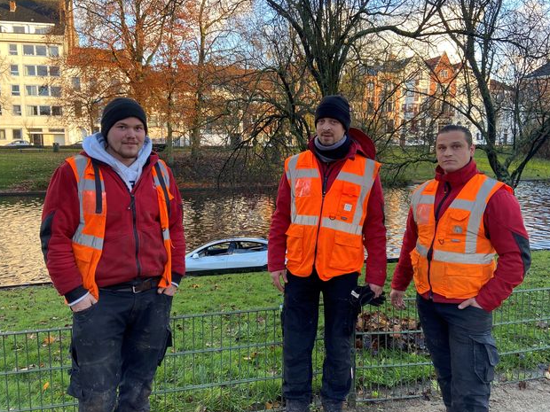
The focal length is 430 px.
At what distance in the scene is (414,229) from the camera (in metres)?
3.20

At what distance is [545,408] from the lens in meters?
3.43

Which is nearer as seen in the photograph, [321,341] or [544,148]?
[321,341]

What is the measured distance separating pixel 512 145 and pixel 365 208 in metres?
8.15

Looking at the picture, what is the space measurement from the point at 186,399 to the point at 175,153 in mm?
30336

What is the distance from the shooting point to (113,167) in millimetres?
2589

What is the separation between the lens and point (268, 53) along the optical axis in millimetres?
9498

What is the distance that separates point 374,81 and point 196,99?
40.4 ft

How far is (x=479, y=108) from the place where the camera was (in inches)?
371

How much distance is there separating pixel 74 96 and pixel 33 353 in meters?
26.5

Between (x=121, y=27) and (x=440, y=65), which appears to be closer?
(x=440, y=65)

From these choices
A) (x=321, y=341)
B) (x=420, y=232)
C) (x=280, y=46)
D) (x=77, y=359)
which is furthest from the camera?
(x=280, y=46)

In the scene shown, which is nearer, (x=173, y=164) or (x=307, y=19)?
(x=307, y=19)

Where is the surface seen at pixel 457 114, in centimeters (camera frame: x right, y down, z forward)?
(424, -213, 1009)

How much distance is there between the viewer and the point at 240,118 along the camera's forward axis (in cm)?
960

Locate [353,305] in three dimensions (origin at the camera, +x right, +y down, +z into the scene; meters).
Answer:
(0.54, 0.69, 3.02)

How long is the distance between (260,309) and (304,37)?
5699 millimetres

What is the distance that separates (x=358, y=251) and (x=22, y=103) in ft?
217

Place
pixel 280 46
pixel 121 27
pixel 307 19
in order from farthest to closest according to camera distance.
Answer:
pixel 121 27
pixel 280 46
pixel 307 19

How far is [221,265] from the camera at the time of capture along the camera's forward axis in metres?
12.7

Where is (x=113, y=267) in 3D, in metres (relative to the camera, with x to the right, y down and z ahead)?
(-0.94, 0.35, 2.52)

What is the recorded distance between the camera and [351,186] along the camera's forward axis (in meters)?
3.05

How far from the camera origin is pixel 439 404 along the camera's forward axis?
3.50 meters
